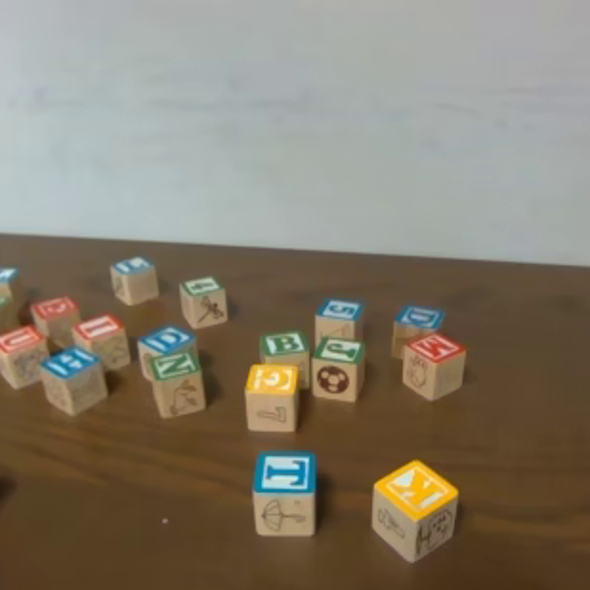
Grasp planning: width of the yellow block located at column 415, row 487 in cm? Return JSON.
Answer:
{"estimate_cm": 2.6}
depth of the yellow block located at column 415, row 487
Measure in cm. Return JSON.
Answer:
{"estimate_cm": 29.8}
